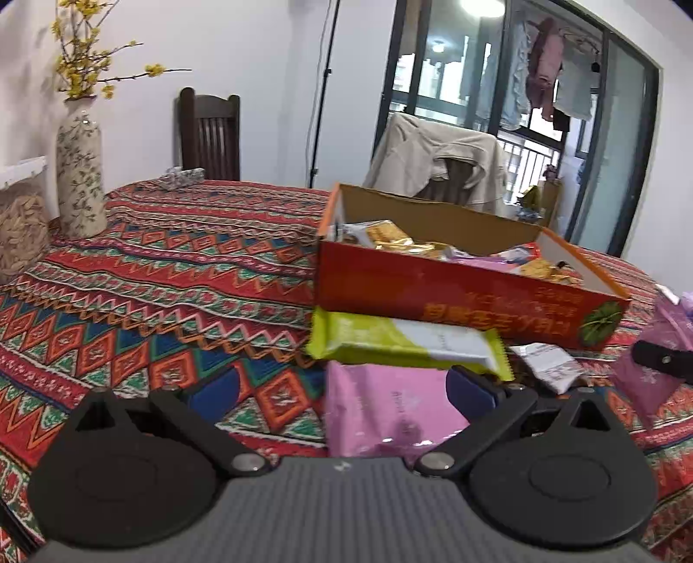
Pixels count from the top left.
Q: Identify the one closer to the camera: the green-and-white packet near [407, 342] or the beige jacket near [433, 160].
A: The green-and-white packet.
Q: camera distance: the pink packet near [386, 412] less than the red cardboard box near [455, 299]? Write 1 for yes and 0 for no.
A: 1
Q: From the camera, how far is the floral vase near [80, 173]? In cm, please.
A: It's about 28.9 centimetres away.
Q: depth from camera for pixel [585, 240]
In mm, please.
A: About 2100 millimetres.
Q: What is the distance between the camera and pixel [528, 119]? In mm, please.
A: Close to 3009 millimetres.
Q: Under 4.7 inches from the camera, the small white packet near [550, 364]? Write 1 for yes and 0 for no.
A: 0
